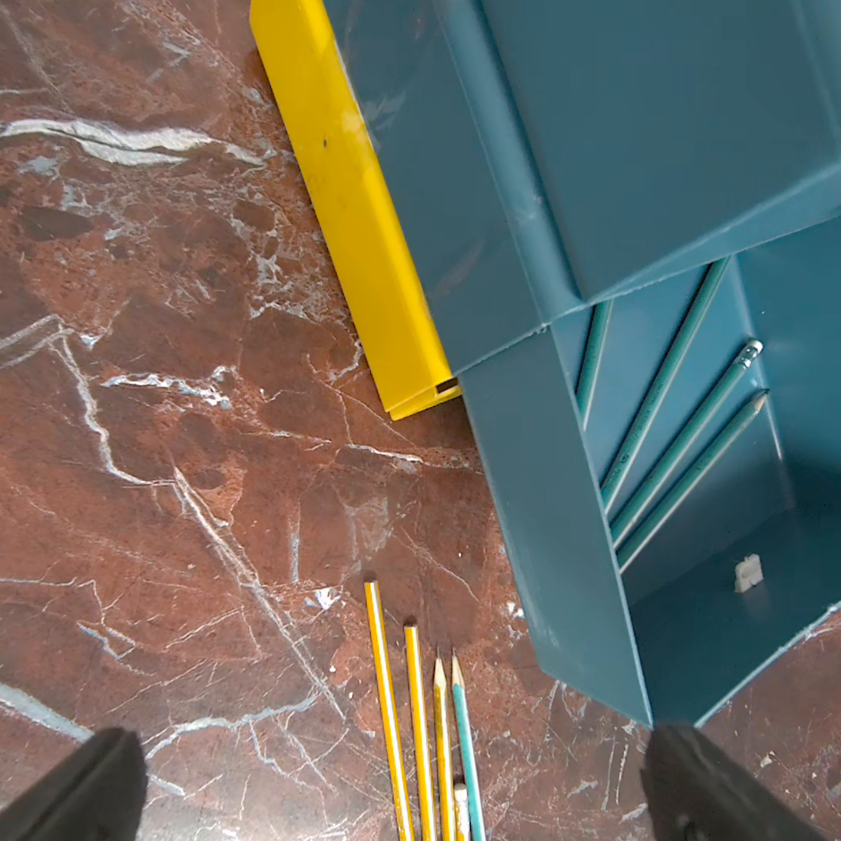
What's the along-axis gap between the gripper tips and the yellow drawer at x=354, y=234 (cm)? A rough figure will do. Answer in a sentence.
For the fingertips to be even with the yellow drawer at x=354, y=234, the arm must advance 19 centimeters.

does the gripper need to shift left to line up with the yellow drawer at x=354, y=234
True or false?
true

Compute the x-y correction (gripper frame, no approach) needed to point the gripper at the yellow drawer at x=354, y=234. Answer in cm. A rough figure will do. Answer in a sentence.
To line the gripper up with the yellow drawer at x=354, y=234 in its own frame, it should move 2 centimeters to the left and 6 centimeters up.

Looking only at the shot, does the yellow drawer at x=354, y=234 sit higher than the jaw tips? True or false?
True.

